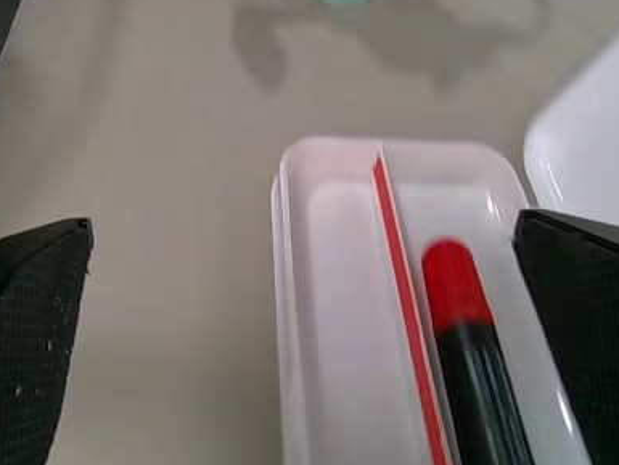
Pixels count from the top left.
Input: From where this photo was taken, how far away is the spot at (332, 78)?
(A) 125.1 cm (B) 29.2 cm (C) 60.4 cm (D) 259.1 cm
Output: (B) 29.2 cm
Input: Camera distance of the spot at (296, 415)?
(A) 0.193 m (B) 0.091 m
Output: (A) 0.193 m
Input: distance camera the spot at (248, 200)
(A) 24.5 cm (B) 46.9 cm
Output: (A) 24.5 cm
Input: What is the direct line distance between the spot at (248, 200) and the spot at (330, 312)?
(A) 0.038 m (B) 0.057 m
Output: (B) 0.057 m
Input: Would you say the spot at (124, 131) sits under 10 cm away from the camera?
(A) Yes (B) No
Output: (B) No
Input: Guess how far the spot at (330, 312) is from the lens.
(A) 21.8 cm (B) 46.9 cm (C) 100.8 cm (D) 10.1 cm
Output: (A) 21.8 cm
